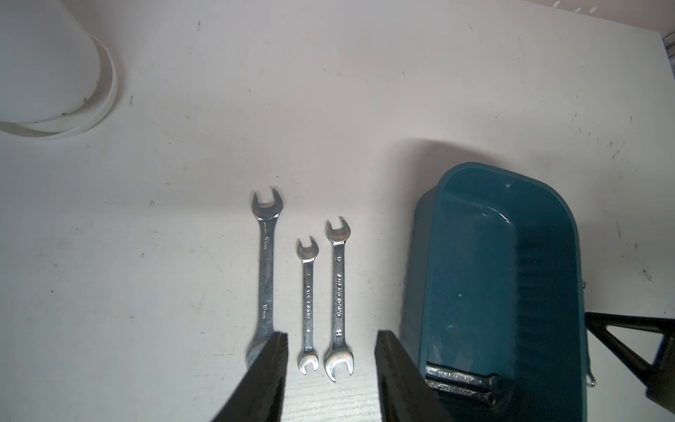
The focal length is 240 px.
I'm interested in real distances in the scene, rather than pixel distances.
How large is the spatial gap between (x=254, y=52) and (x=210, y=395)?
351 millimetres

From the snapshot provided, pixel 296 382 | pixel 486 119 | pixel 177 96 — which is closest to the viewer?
pixel 296 382

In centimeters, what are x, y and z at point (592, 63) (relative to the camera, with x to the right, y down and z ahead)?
(44.3, -23.0, 40.3)

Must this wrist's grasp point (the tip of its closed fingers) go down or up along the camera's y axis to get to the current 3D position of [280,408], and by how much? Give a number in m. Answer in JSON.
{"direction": "down", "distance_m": 0.018}

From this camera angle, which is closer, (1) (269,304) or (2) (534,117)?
(1) (269,304)

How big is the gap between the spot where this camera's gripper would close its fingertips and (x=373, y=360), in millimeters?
187

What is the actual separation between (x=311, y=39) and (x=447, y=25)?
0.215m

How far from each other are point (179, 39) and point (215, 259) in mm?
247

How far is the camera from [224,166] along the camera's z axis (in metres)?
0.260

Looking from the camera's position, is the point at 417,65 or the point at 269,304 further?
the point at 417,65

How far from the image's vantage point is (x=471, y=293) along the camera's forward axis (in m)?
0.278

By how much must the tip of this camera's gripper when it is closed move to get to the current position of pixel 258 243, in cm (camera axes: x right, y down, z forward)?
(-8.1, -1.4, 15.5)

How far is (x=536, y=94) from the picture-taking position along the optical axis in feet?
1.196

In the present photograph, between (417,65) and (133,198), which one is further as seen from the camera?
(417,65)

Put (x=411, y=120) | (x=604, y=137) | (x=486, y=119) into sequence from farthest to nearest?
(x=604, y=137)
(x=486, y=119)
(x=411, y=120)

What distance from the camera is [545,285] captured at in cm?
25.3

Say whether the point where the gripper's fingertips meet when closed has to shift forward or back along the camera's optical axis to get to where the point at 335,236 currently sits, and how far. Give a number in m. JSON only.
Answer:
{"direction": "forward", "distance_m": 0.169}

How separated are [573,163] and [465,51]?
0.225m

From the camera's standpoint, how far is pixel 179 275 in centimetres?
23.2

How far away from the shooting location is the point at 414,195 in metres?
0.293

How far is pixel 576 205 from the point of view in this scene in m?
0.334

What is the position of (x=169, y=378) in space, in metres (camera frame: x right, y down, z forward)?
(-0.150, 0.146, 0.214)

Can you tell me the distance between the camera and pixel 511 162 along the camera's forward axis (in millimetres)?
329

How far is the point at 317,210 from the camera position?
268 millimetres

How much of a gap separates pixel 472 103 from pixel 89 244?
0.477m

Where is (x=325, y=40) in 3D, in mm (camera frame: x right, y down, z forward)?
(-12, -208, 315)

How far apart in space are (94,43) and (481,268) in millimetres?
488
